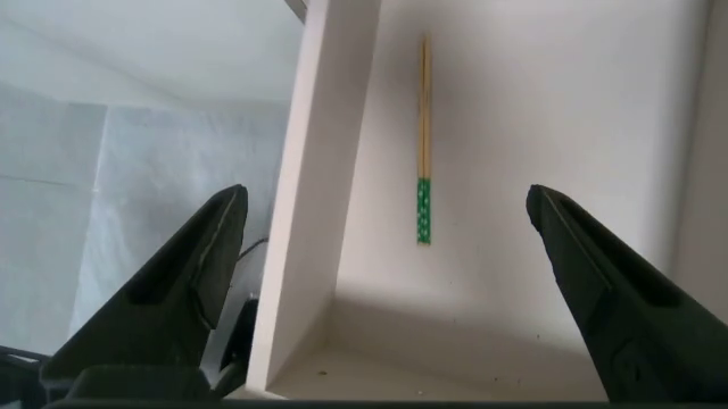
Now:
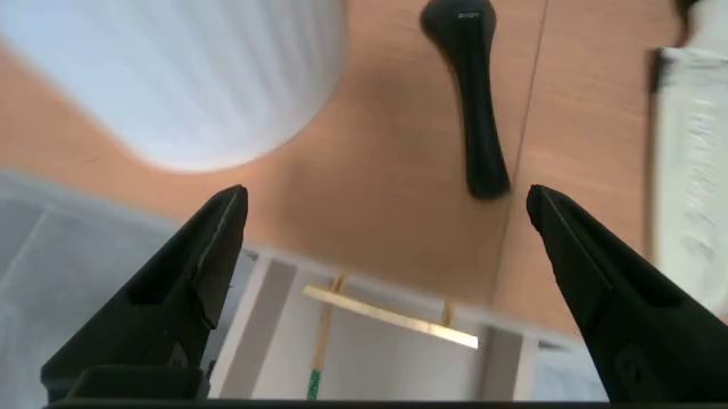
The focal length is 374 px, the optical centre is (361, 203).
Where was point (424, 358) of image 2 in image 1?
[577, 142]
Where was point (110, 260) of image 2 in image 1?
[178, 153]
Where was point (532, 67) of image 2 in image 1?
out of view
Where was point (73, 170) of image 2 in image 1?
out of view
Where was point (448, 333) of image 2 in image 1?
out of view
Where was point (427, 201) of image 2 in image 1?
out of view
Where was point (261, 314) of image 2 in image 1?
[332, 100]
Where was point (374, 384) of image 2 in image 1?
[506, 188]
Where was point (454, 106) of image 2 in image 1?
out of view
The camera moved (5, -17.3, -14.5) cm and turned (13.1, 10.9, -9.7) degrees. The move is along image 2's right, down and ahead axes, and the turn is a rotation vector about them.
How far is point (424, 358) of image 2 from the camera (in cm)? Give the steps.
Match in image 1: (577, 142)
Lens distortion: small
Corrected for the turn = (577, 142) rotated by (-13.1, -10.9, 9.7) degrees = (490, 258)
Disparity in y = 258 - 358 = -100 px
Pixels from centre = 258 - 203 = 55 px
Depth = (focal length * move down - pixels from centre * move ahead) / disparity = (374 * (-17.3) - 55 * (-14.5)) / (-100) = (-6470.2 - (-797.5)) / (-100) = -5672.7 / (-100) = 56.7 cm
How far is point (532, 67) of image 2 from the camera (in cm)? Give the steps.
Match in image 1: out of view, so can't triangulate
Depth: about 23.2 cm
